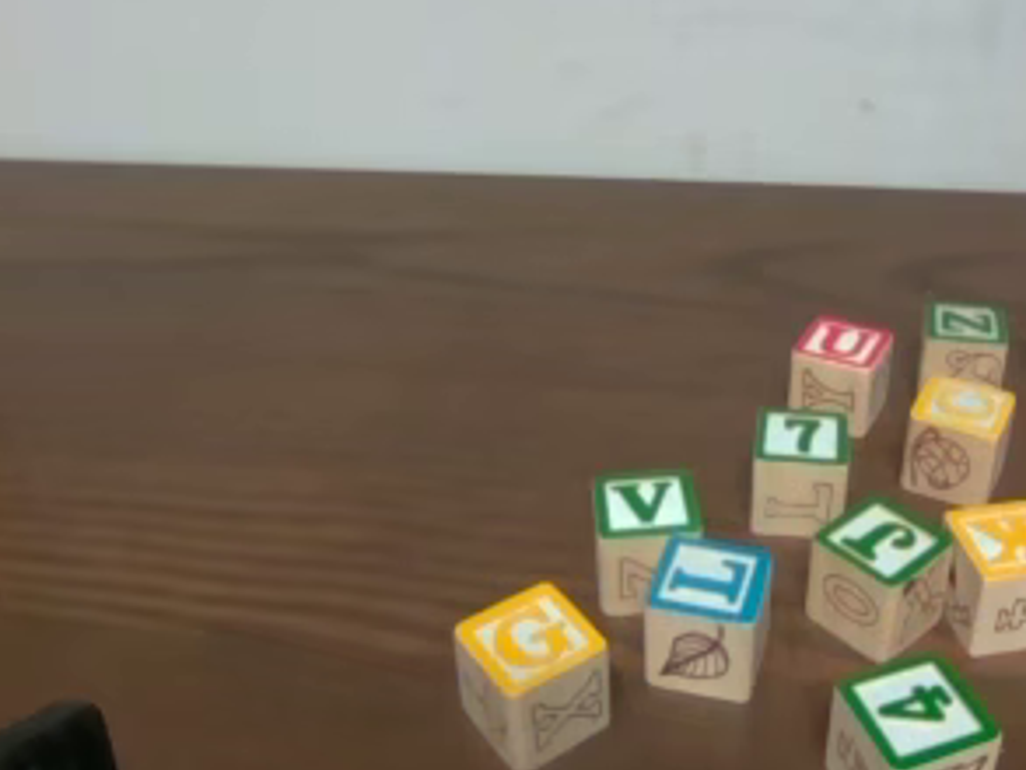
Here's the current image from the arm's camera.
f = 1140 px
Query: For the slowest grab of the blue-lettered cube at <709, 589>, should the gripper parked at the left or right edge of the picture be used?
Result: left
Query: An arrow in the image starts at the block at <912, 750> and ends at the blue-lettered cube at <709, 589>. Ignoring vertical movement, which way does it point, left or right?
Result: left
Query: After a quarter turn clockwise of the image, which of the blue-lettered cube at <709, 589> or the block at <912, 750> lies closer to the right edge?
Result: the blue-lettered cube
